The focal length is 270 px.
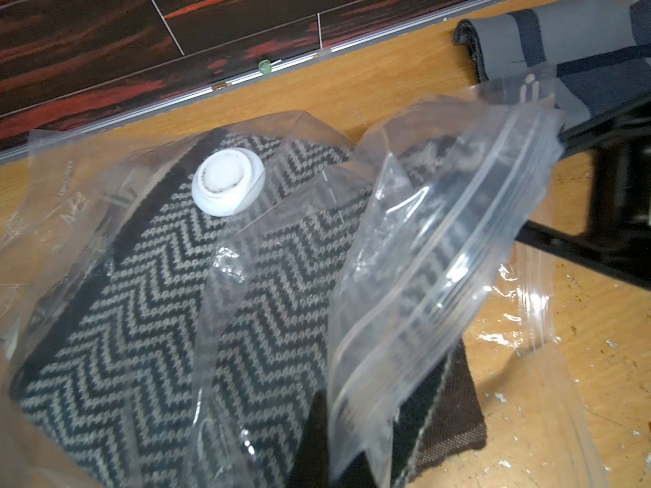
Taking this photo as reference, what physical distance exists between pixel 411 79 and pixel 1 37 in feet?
1.762

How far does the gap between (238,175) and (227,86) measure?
34.0 centimetres

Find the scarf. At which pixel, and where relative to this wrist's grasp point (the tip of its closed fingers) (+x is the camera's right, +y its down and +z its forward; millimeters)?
(145,295), offset (-110, -21, 71)

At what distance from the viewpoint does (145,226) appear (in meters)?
0.185

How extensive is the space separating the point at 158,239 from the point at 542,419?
348mm

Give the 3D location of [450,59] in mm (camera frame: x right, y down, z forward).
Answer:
(190, -263, 421)

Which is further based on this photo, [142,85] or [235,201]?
[142,85]

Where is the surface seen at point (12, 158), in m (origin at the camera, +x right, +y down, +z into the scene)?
(-0.496, -0.127, 0.420)

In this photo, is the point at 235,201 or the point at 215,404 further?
the point at 235,201

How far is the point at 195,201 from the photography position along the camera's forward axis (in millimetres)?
185

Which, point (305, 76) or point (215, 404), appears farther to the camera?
point (305, 76)

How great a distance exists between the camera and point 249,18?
407 millimetres

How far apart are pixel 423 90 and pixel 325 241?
1.144ft

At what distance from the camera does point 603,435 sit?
0.794 ft

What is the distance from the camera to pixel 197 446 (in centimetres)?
13.6

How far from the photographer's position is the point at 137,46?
38.5 cm

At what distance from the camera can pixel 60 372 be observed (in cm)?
15.6

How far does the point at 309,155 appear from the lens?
0.641 feet
